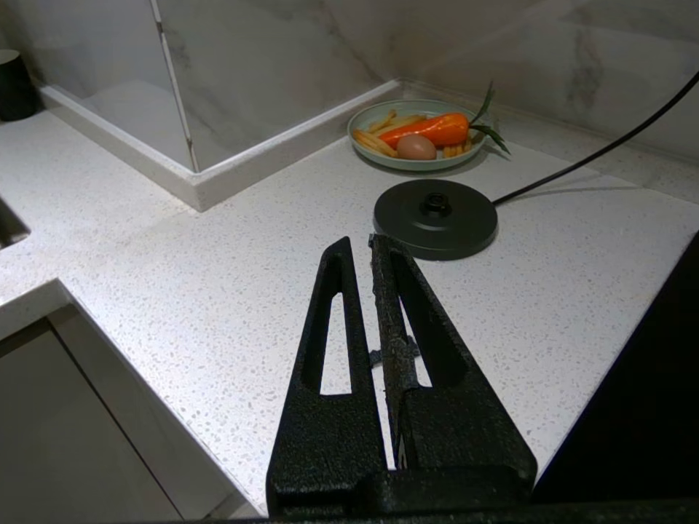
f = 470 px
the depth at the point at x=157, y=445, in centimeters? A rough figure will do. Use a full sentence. The point at x=157, y=445 has a depth from the camera of 75 centimeters.
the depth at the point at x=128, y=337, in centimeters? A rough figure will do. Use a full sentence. The point at x=128, y=337 has a depth from the camera of 43 centimeters.
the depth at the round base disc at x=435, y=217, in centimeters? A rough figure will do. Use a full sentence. The round base disc at x=435, y=217 has a depth from the camera of 53 centimeters.
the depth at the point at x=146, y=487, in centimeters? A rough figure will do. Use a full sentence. The point at x=146, y=487 has a depth from the camera of 78 centimeters.
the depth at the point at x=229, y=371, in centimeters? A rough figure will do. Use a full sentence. The point at x=229, y=371 has a depth from the camera of 40 centimeters.
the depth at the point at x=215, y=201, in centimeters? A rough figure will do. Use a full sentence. The point at x=215, y=201 has a depth from the camera of 59 centimeters.
